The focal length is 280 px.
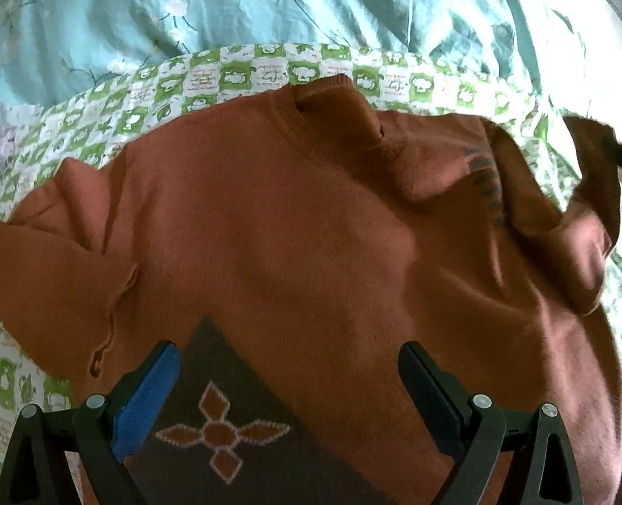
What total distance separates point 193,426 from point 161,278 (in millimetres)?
99

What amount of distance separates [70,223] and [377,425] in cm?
29.2

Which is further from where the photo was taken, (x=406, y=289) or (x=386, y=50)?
(x=386, y=50)

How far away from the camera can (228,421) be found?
0.130 m

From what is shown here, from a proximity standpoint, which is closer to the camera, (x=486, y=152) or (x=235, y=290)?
(x=235, y=290)

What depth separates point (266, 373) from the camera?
14.8 centimetres

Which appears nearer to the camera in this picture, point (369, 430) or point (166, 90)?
point (369, 430)

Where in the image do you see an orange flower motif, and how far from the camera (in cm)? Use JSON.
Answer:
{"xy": [222, 433], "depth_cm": 12.6}

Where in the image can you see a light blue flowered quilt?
[249, 9]

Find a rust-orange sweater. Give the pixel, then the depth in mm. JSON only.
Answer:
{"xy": [294, 214], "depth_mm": 214}

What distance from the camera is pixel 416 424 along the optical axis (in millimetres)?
139

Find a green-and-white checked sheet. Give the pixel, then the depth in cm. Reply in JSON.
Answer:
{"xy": [214, 75], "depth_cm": 28.9}

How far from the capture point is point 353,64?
31.6 centimetres

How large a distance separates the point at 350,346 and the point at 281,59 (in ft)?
1.137

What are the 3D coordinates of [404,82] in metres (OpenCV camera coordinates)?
(0.139, -0.244, 0.329)

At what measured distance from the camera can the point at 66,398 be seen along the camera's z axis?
11.7 cm

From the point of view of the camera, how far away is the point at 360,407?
144 mm

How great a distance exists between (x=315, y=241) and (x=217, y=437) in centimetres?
14.7

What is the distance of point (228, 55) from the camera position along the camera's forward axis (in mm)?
292

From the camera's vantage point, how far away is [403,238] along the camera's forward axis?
0.733 ft

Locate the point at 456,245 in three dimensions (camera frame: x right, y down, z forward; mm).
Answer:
(128, -7, 219)
